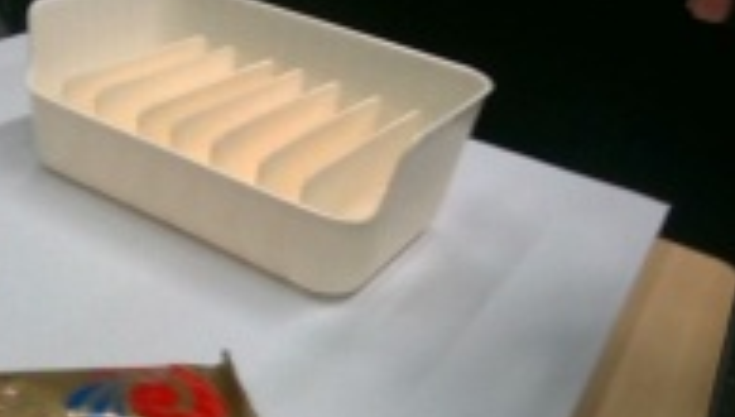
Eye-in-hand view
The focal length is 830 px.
The camera sees the white tray seen at [255, 126] at a depth of 42.5 cm.
Between point [524, 415] and point [323, 104], the one closer to the camera is point [524, 415].
From where the picture was taken, point [623, 138] is about 84.4 cm away.
